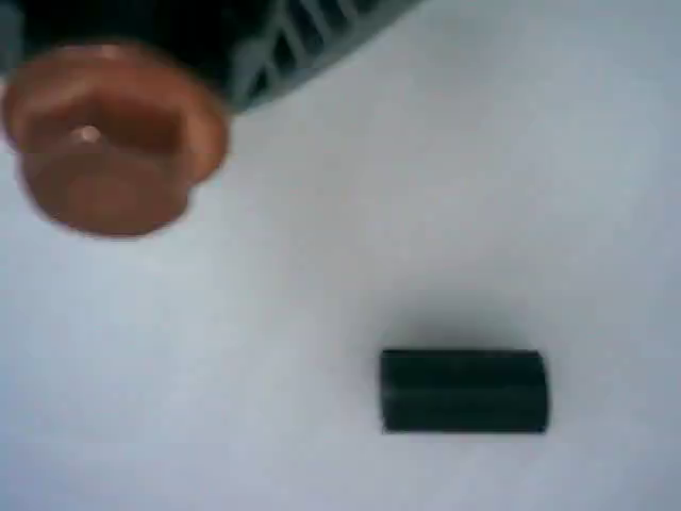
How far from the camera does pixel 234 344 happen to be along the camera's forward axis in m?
0.21

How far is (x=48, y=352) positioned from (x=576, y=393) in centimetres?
22.9

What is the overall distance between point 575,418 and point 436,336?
0.215 ft

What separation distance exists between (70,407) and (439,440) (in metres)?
0.15

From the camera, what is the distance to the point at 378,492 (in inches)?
7.36

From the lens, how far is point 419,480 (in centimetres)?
19.0

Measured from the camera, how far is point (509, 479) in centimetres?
19.2

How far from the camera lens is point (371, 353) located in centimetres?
21.5

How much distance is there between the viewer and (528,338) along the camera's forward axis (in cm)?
22.2

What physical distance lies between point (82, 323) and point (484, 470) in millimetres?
182

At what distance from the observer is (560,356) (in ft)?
0.72

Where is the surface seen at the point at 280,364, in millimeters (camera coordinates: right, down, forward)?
(-24, 51, 211)

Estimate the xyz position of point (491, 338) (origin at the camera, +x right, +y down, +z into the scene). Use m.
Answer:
(0.072, 0.041, 0.221)

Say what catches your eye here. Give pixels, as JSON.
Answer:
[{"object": "copper bolt", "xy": [112, 139]}]

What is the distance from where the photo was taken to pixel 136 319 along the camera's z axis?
0.22 meters
